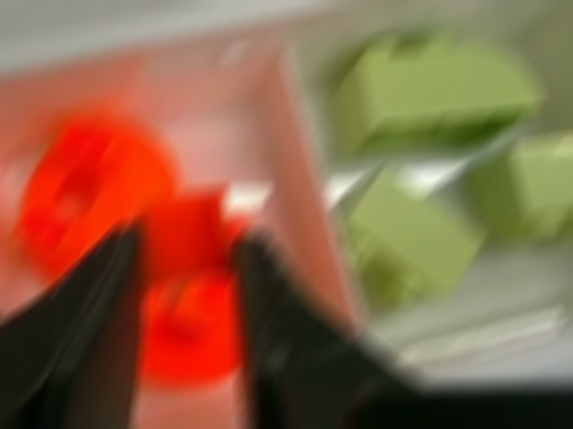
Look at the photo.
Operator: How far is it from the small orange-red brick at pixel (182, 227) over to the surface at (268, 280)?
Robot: 0.030 meters
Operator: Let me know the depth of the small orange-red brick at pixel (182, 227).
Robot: 0.143 meters
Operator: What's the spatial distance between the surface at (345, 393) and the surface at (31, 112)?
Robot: 0.144 meters
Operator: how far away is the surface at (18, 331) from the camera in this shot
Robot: 0.096 meters
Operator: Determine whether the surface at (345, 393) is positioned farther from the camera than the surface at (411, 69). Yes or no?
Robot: No
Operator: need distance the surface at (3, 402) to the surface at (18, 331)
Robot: 0.023 meters
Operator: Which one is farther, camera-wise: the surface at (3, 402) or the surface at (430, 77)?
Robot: The surface at (430, 77)
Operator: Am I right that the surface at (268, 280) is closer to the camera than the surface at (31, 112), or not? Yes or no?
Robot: Yes
